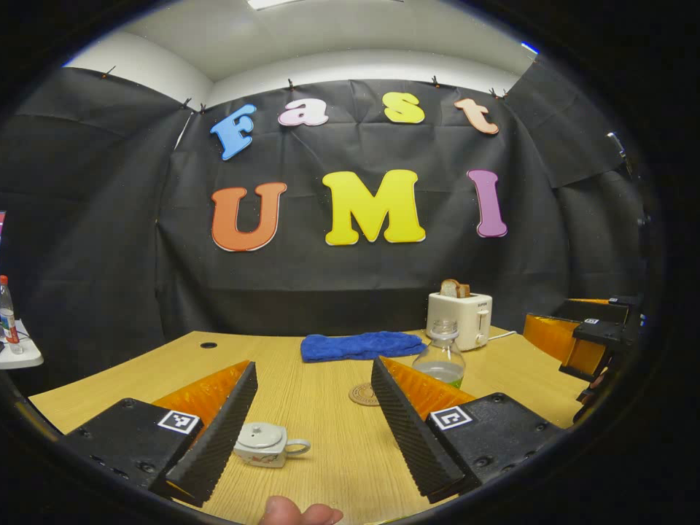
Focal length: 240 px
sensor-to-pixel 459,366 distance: 7.2 inches
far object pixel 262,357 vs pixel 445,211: Pixel 445,211
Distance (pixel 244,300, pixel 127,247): 22.2 inches
